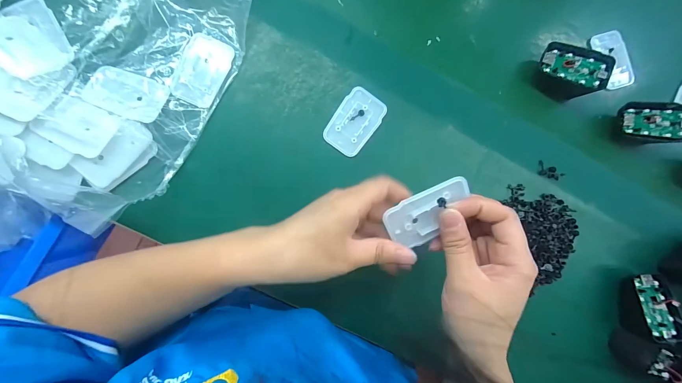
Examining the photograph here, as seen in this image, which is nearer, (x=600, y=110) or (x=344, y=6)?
(x=344, y=6)

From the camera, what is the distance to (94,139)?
0.873 ft

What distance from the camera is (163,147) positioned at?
28.3 centimetres

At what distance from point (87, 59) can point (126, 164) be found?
0.332 ft

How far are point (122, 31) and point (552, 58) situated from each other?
0.454 m

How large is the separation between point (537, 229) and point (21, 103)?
1.678 ft

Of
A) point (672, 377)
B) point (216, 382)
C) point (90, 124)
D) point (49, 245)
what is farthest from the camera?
point (49, 245)

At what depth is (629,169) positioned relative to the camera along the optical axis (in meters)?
0.353

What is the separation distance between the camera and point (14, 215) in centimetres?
42.9

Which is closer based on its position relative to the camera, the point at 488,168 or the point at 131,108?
the point at 131,108

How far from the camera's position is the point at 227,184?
300mm

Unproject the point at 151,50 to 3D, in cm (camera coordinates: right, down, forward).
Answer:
(-18.0, -13.4, 27.7)

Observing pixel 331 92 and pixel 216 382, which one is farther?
pixel 331 92

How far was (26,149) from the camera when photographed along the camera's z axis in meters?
0.255

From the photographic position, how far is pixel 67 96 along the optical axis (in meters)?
0.264

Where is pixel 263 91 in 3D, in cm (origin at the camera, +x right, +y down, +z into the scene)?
(-8.0, -10.4, 30.2)

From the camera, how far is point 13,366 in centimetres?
15.8

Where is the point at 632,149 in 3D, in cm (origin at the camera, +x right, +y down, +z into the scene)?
(36.2, -5.3, 36.2)

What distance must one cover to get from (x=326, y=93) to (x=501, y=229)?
0.212 metres

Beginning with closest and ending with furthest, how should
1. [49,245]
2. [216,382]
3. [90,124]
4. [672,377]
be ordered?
[216,382], [90,124], [672,377], [49,245]

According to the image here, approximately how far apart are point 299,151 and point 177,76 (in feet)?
0.456

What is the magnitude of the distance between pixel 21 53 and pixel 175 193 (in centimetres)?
17.7

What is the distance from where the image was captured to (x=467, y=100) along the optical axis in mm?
334
